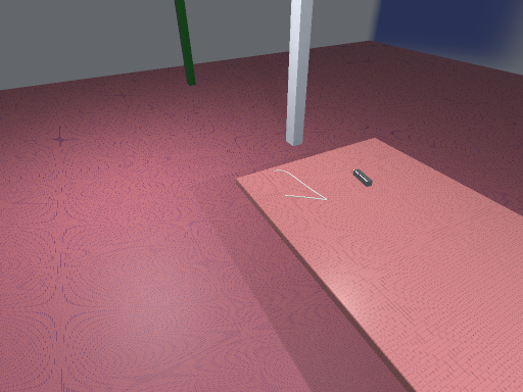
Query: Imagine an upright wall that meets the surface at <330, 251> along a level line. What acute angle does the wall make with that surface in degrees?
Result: 90 deg
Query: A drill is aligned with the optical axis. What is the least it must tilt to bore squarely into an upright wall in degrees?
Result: 37 deg
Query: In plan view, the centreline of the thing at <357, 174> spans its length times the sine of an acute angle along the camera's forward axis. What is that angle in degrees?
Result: 70 deg
